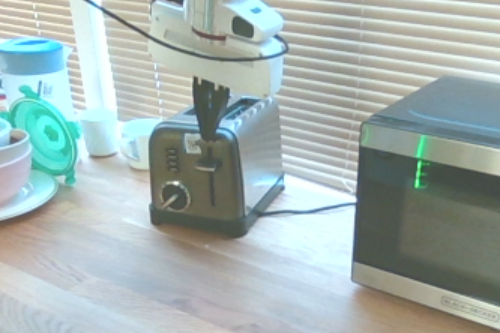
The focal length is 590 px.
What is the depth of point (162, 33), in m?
0.813
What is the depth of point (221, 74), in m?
0.804
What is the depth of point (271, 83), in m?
0.775
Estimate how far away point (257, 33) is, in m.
0.733
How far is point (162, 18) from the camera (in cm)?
80.0
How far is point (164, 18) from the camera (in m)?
0.799
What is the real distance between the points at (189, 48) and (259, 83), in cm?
11.1
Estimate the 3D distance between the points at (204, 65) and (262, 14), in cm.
11.2
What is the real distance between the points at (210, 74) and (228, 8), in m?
0.106
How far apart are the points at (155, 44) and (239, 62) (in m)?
0.136
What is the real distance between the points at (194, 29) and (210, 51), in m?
0.035
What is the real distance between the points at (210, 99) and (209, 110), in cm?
1.7
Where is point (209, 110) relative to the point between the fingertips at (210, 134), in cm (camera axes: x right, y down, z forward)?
0.3, -2.7, -3.6
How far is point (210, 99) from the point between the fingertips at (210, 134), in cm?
6.1
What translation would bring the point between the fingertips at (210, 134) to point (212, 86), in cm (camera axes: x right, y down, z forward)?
1.1, -5.5, -6.0
